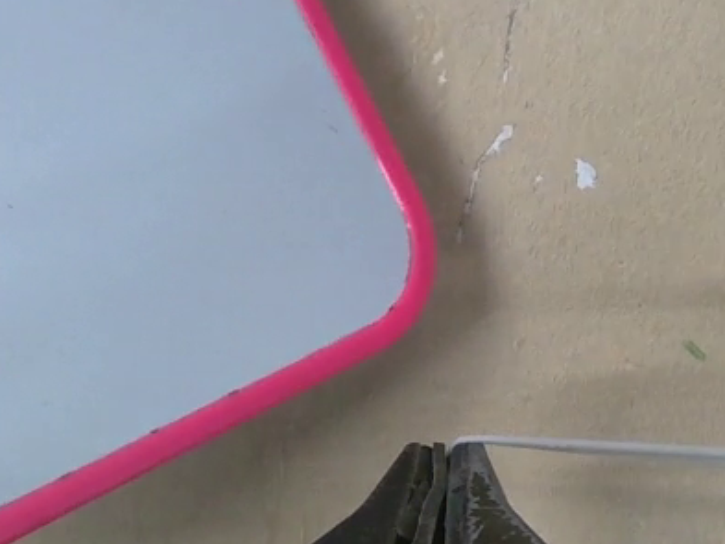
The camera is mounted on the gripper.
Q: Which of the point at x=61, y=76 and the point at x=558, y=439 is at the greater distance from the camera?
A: the point at x=558, y=439
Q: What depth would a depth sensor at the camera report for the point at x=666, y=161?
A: 6.9 in
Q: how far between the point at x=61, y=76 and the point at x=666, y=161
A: 4.9 in
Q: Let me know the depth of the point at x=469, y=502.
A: 4.1 in
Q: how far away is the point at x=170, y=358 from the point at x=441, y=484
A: 2.2 in
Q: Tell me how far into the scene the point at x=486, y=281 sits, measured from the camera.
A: 7.6 in
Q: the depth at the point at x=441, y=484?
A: 4.6 in
